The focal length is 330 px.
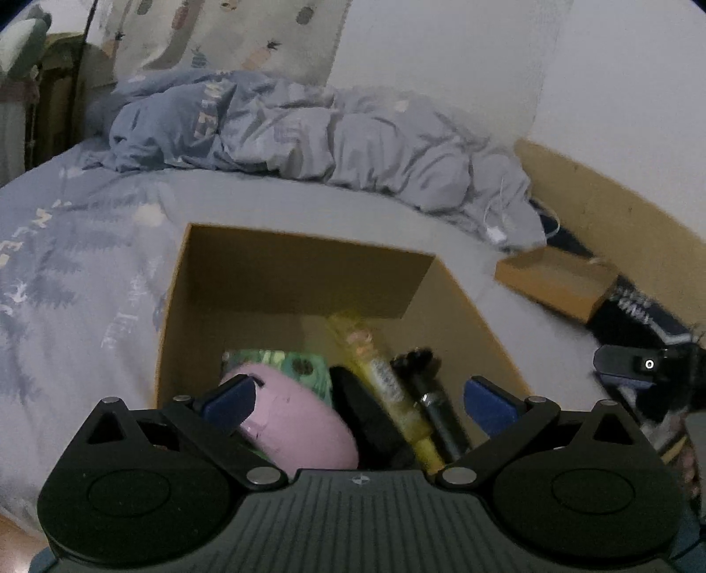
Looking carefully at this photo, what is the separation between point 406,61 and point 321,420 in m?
1.392

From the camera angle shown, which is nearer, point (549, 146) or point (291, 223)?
point (291, 223)

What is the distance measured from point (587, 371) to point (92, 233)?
2.881 feet

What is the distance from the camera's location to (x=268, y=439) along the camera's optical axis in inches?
7.18

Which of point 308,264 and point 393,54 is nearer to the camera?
point 308,264

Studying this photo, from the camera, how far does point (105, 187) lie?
0.496 metres

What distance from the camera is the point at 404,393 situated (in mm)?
306

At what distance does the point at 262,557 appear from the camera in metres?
0.038

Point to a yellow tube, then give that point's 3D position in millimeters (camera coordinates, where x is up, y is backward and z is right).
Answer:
(379, 383), at (-79, -308, 15)

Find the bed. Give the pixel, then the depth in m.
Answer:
[88, 247], 0.348 m

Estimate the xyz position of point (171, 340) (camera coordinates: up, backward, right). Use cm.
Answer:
(-2.6, -19.2, -12.8)

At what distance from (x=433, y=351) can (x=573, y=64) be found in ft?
5.221

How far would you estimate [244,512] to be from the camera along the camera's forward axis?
0.048 meters

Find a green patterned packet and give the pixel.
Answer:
(282, 361)

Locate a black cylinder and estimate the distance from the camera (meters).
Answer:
[430,396], 0.319 meters

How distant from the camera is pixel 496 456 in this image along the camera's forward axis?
6.6 centimetres

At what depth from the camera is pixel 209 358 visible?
290 mm

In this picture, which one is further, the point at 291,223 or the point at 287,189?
the point at 287,189

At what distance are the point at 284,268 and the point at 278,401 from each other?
16.4 cm

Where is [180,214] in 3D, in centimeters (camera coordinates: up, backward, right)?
(15.2, -49.8, -32.2)

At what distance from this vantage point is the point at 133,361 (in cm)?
24.9
